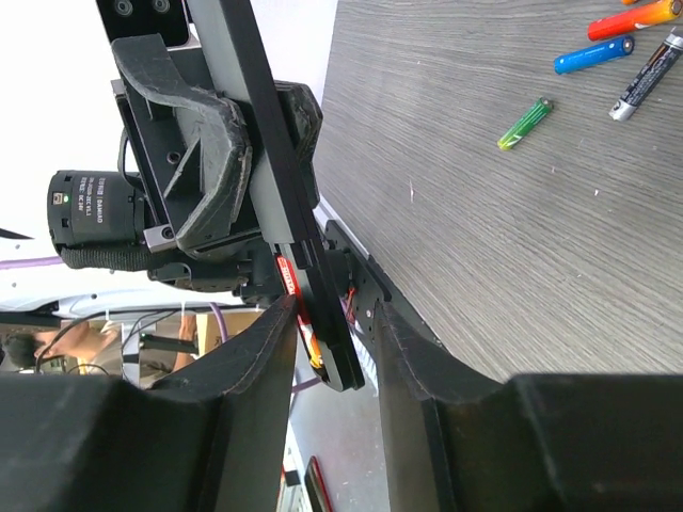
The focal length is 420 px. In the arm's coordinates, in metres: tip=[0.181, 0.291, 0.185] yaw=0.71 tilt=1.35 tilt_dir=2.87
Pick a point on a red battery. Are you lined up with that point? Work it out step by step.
Red battery: pixel (288, 277)
Where the gripper would land, going straight down: (643, 300)
Offset right in the picture ≈ -0.003 m
Offset up in the picture ≈ 0.010 m
Picture right, in the arm's axes = (cos(yaw), sin(yaw)) = (cos(0.71), sin(0.71)) = (0.758, 0.652)
Picture up, in the arm's axes = (-sin(yaw), cos(yaw)) = (-0.652, 0.758)
Move = offset right × picture right + offset up × picture up = -0.003 × (0.758, 0.652) + 0.010 × (-0.652, 0.758) = (-0.009, 0.006) m
Goal = tip + move = (0.181, 0.291) + (-0.009, 0.006) = (0.172, 0.297) m
Distance to move = √((-0.009)² + 0.006²) = 0.011 m
Lined up (within 0.02 m)? 0.011 < 0.02, so yes
